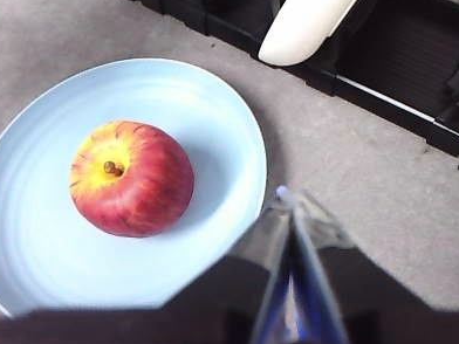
- the apple grasp width (cm): 7
- straight-line distance the blue plate at [38, 253] to the apple at [131, 171] (cm): 11
